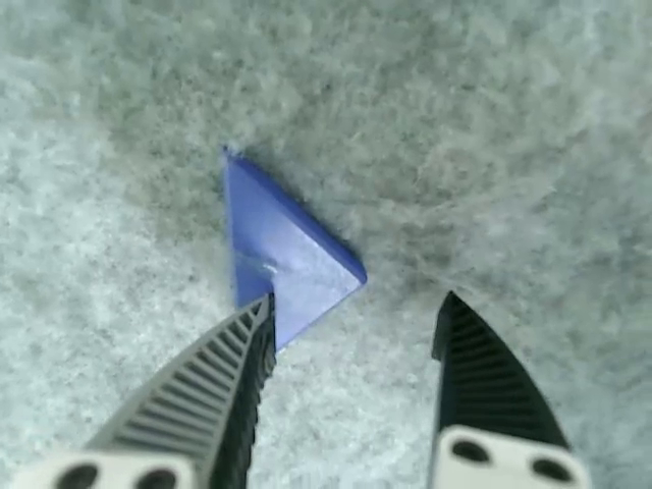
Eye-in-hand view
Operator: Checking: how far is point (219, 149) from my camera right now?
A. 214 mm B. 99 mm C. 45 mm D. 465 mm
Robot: B. 99 mm
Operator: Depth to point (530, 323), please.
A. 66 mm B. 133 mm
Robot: B. 133 mm
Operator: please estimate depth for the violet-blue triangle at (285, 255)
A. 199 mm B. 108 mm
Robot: B. 108 mm
